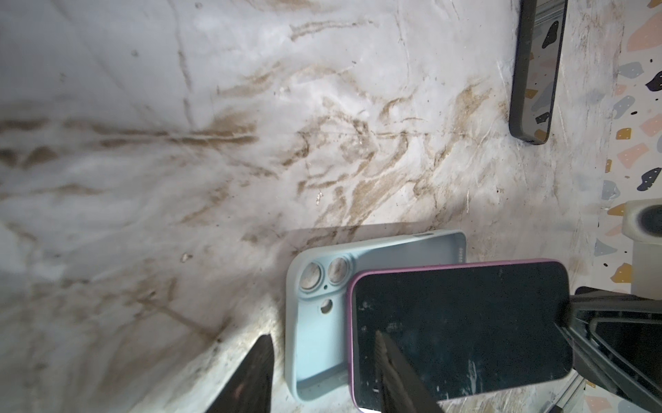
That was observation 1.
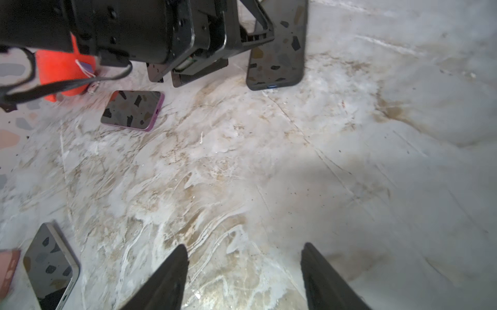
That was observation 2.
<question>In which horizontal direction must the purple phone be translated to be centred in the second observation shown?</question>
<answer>right</answer>
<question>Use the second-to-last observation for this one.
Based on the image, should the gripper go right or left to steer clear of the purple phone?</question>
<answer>left</answer>
